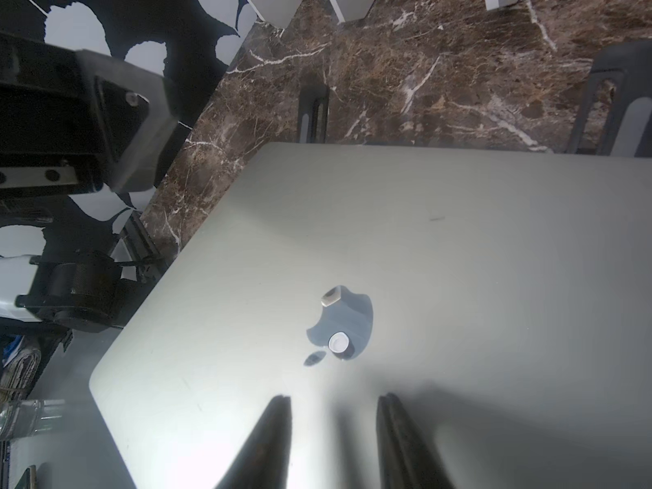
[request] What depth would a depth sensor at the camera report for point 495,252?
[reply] About 11.2 cm.
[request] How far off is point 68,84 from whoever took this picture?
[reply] About 14.4 cm.
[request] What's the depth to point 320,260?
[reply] About 15.0 cm.
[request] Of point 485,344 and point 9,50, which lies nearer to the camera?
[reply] Point 485,344.
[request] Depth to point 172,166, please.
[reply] About 60.8 cm.
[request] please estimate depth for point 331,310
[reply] About 13.2 cm.
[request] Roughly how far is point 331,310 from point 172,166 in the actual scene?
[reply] About 61.3 cm.
